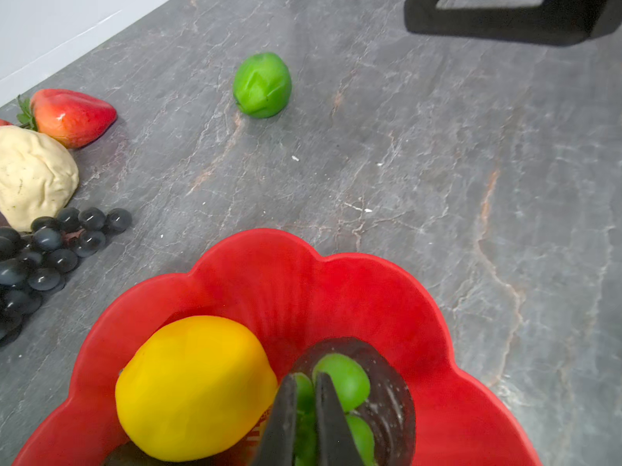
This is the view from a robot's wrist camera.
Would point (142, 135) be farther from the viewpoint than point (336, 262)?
yes

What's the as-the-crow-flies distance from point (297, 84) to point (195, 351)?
approx 286 millimetres

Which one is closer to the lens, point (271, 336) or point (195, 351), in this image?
The closer one is point (195, 351).

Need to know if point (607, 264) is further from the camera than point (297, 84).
no

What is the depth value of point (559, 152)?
I'd say 235 millimetres.

